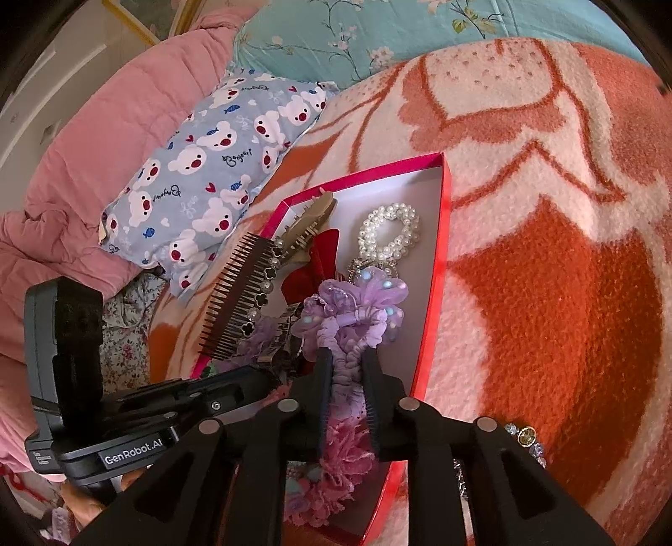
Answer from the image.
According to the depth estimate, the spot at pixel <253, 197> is 0.47 m from the camera.
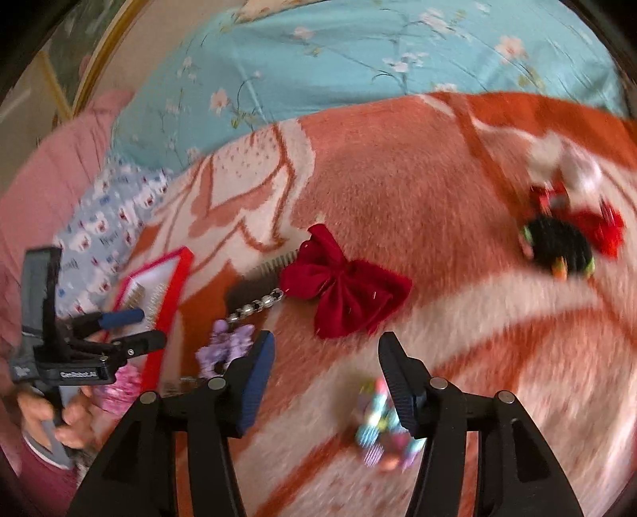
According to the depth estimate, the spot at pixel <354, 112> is 0.33 m from the camera.
